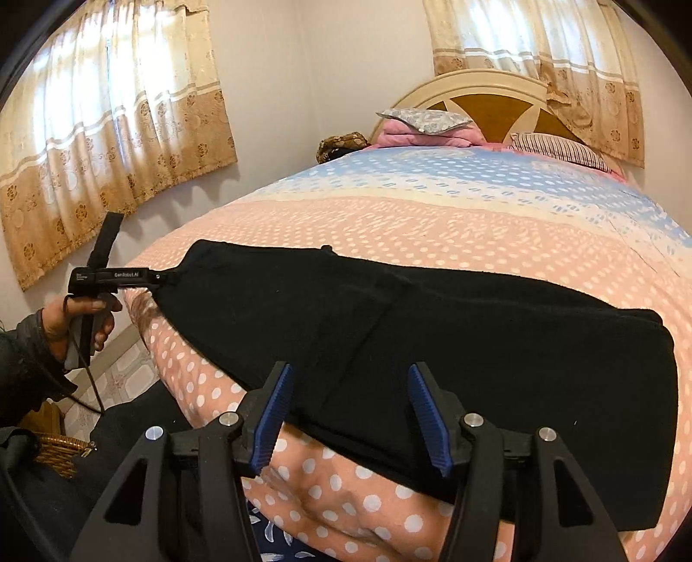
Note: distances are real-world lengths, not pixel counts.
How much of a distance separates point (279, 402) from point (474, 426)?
0.068 meters

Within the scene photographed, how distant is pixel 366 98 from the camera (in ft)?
5.560

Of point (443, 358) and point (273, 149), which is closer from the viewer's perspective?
point (443, 358)

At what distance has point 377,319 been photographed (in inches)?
6.76

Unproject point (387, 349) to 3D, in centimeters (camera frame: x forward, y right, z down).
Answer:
(15.6, 2.3, 3.0)

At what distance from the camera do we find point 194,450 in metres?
0.061

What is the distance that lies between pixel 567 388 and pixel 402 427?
3.66 inches

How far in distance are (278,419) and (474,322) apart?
12.4 cm

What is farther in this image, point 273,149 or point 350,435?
point 273,149

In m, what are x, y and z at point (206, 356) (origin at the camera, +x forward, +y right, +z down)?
(0.195, -0.117, 0.048)

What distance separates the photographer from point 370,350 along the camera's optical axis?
0.518ft

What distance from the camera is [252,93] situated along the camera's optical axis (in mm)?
1439

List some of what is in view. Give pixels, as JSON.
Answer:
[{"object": "dotted bed", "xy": [389, 225]}]

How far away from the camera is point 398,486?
0.108 meters

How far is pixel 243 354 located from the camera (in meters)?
0.180

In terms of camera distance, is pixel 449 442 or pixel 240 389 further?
pixel 240 389

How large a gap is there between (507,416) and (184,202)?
1.813 meters

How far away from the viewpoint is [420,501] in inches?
3.89
